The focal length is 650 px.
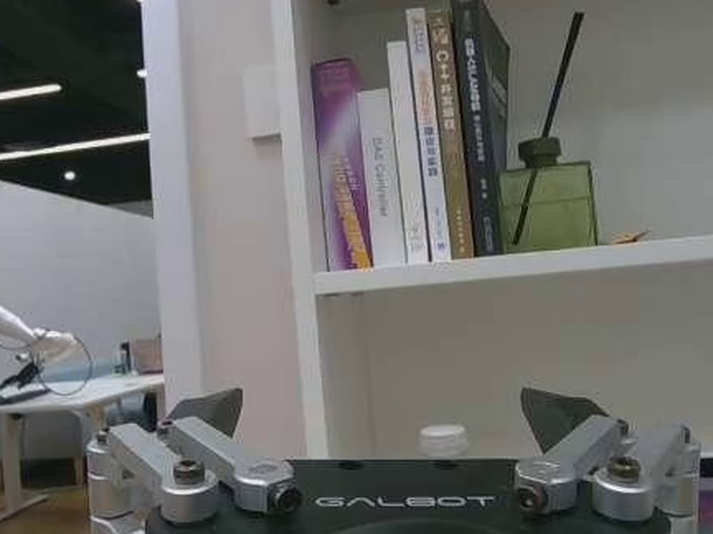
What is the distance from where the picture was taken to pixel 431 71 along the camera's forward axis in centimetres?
58.8

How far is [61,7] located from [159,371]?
3.044 m

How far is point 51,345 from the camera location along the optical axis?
9.083 ft

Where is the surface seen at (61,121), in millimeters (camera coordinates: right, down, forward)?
(-2874, -1423, 6276)

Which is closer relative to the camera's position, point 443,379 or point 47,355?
point 443,379

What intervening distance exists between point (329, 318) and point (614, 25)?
18.85 inches

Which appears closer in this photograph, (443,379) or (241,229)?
(443,379)

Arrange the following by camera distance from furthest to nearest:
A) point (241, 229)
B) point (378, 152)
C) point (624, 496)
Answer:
point (241, 229)
point (378, 152)
point (624, 496)

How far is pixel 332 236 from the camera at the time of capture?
1.985ft

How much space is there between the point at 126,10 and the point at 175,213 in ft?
17.190

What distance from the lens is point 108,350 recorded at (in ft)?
15.997

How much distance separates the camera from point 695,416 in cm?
71.6

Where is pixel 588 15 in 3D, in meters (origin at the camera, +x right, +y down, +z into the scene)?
(0.266, -0.290, 0.746)

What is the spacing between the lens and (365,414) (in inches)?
28.76

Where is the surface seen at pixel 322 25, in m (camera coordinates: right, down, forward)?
(-0.037, -0.261, 0.697)

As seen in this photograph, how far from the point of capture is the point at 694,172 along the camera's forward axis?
0.722 metres

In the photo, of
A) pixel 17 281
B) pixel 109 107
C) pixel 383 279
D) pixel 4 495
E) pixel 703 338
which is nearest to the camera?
pixel 383 279

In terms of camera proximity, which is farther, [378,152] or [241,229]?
[241,229]

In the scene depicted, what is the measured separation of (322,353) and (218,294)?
0.996ft

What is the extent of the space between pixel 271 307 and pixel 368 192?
0.264 meters

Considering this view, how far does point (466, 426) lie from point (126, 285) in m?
4.930

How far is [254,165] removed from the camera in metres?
0.815

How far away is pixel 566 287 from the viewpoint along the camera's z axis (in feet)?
2.439
